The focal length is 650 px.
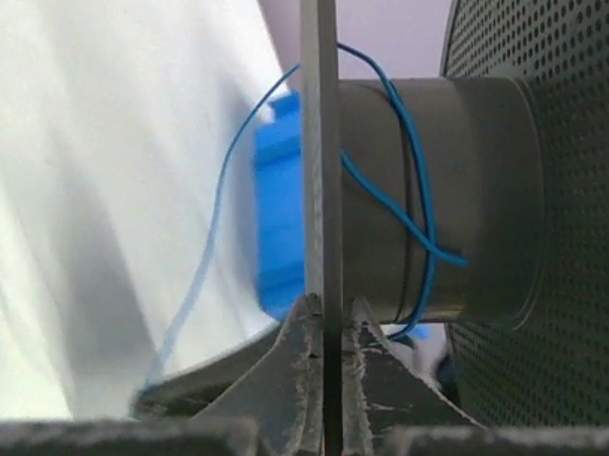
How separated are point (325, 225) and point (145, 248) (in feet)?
1.158

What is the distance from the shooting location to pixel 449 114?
0.588ft

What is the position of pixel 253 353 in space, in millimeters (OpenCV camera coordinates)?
(-28, 71, 368)

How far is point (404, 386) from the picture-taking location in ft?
0.294

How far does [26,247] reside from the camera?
1.161 feet

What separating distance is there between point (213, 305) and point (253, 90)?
0.300m

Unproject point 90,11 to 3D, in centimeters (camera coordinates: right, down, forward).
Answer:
(-15.5, -15.8, 47.7)

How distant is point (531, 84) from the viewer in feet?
0.572

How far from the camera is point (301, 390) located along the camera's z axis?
0.089 metres

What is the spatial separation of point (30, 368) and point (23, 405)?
0.019m

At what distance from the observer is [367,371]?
9.6 centimetres

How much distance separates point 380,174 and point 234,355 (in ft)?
0.737

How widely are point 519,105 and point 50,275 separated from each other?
0.920ft

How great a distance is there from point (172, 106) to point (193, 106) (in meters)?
0.036

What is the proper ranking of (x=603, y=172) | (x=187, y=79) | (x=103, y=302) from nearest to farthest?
(x=603, y=172), (x=103, y=302), (x=187, y=79)

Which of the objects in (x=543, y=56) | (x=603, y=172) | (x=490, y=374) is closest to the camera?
(x=603, y=172)

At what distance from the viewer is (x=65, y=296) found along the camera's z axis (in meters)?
0.370

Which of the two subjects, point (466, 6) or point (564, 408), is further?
point (466, 6)

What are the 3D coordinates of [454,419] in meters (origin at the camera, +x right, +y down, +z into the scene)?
(0.019, 0.024, 0.080)

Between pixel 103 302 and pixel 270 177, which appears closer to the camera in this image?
pixel 103 302

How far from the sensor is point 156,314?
44.1 centimetres

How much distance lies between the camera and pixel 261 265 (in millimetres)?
599

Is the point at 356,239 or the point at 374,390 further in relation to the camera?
the point at 356,239
